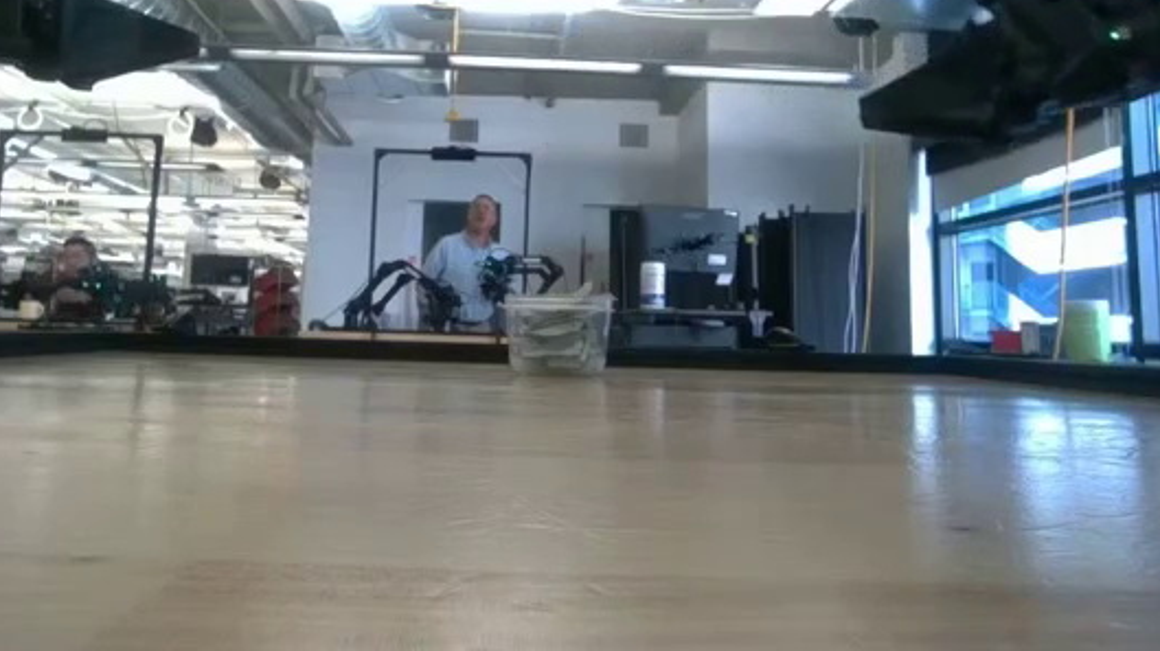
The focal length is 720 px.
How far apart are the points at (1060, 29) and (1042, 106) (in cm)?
7.6
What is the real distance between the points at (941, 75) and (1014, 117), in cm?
9.4
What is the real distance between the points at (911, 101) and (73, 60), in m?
0.511
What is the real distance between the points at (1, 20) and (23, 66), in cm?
9.9
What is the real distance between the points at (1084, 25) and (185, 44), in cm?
54.5
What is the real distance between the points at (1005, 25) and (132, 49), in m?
0.498
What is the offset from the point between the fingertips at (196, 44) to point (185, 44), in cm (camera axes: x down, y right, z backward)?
0.4, -0.2, 1.2
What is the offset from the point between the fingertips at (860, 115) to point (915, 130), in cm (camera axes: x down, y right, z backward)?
1.1, 3.6, 0.3
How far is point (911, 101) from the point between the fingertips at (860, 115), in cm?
4.0
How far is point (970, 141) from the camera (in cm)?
48.2
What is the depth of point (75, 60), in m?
0.420
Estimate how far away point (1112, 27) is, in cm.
40.9
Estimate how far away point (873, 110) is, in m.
0.470
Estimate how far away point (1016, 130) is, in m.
0.494
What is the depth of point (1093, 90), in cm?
42.1
